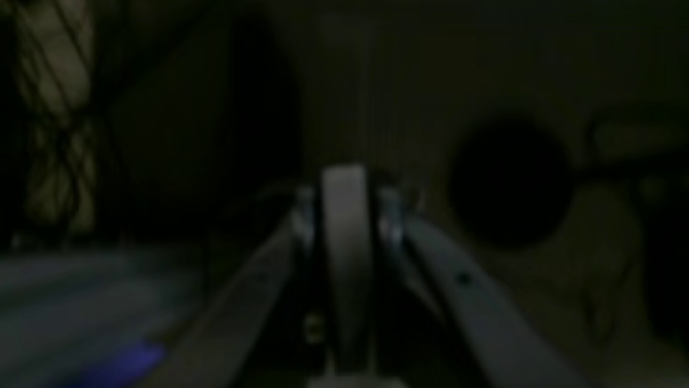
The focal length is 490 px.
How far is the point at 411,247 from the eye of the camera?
0.090 metres

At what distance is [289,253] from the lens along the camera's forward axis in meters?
0.090

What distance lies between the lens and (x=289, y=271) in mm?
85

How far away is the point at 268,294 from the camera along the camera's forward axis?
0.078 meters

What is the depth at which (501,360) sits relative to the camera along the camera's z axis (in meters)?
0.062
